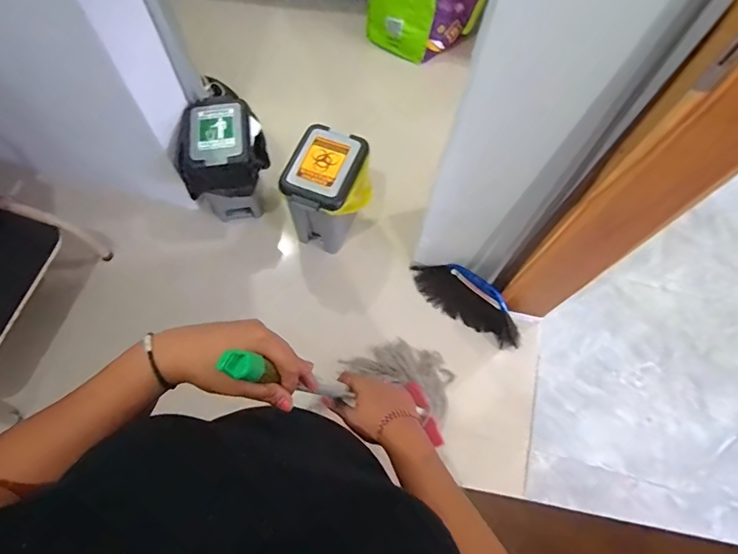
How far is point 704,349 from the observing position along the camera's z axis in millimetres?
1455

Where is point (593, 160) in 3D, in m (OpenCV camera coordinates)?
(0.408, -0.215, 0.855)

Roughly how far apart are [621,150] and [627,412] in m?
0.848

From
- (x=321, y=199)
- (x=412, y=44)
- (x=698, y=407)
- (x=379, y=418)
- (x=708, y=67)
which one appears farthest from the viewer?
(x=412, y=44)

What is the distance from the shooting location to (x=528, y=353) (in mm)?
1335

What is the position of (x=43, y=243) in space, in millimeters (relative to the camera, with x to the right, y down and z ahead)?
(-910, -94, 1123)

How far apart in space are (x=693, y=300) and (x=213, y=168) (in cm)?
150.4

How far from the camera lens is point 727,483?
1.226m

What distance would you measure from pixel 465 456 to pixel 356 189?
2.685ft

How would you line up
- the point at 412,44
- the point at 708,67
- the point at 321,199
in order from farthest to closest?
the point at 412,44, the point at 321,199, the point at 708,67

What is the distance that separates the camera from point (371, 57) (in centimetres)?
172.7

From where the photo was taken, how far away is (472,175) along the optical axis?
1.166 m

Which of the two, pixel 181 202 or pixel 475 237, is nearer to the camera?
pixel 475 237

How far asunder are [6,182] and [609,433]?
2.047 metres

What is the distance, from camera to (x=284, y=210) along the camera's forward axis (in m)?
1.485

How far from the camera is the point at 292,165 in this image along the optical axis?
118.8 centimetres

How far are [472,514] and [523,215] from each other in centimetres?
72.1

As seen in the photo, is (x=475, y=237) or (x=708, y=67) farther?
(x=475, y=237)

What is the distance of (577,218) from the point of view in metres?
0.913

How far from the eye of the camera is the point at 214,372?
0.362 meters

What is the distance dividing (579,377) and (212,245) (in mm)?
1243

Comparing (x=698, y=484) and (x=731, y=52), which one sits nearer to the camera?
(x=731, y=52)

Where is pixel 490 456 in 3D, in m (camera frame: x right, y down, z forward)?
(0.332, 0.500, 1.259)
